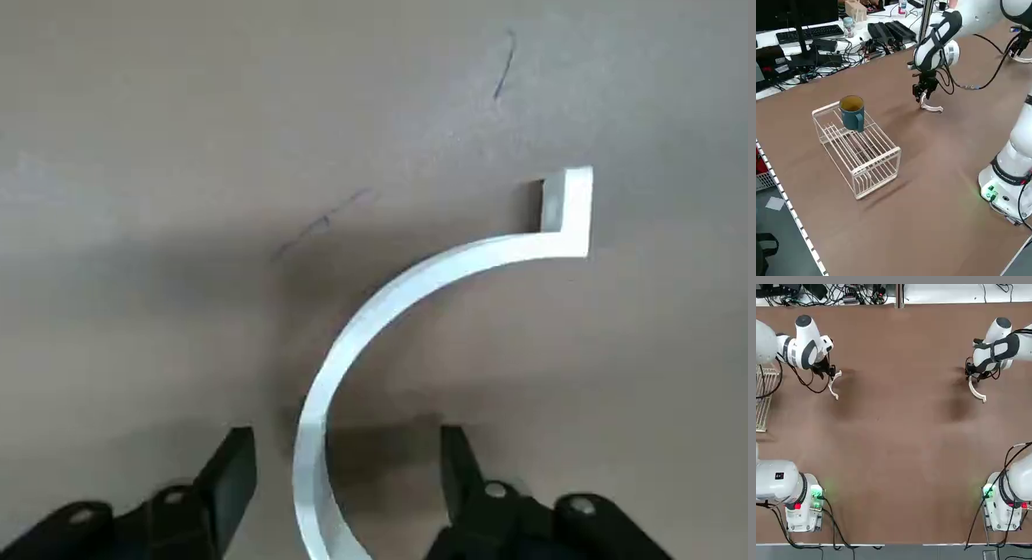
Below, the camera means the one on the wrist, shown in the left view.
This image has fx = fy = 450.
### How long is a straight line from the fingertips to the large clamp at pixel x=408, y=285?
65 mm.

